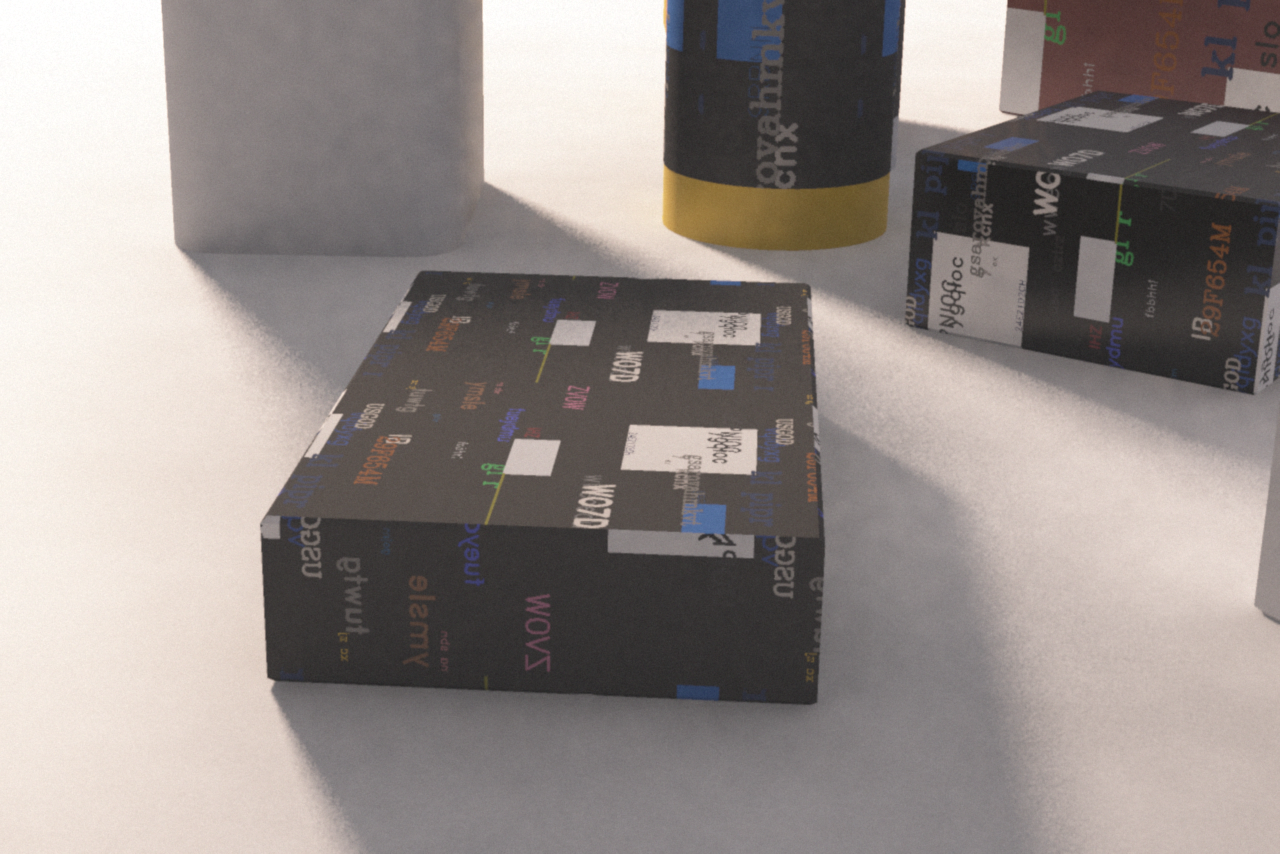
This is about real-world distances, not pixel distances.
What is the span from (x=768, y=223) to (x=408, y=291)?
14.6cm

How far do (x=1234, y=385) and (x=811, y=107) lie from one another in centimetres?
13.2

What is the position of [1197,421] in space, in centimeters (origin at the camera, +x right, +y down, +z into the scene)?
(10.3, -0.1, 38.2)

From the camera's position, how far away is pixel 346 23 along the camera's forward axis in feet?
1.53

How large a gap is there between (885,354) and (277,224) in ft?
0.50

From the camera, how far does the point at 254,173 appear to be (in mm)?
477

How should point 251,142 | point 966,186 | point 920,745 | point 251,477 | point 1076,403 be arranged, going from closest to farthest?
point 920,745 → point 251,477 → point 1076,403 → point 966,186 → point 251,142

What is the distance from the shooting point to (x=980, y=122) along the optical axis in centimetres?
65.4

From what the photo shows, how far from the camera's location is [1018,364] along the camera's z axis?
1.356 feet

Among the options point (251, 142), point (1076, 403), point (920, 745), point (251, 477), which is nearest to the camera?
point (920, 745)

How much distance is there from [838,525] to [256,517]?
9.2 centimetres

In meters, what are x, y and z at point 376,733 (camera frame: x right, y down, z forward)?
(-0.033, 0.039, 0.261)

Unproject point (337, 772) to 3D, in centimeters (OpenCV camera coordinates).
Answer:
(-3.7, 4.2, 25.2)

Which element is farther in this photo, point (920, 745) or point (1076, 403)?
point (1076, 403)

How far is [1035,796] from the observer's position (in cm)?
24.9

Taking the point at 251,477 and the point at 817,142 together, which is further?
the point at 817,142

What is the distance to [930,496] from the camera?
0.34m

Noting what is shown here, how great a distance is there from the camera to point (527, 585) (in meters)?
0.27

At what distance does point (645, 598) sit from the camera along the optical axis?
0.27 metres

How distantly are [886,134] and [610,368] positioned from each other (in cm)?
19.6

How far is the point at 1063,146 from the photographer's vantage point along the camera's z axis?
1.411 ft

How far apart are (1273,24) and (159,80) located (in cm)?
35.9

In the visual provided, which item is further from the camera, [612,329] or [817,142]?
[817,142]
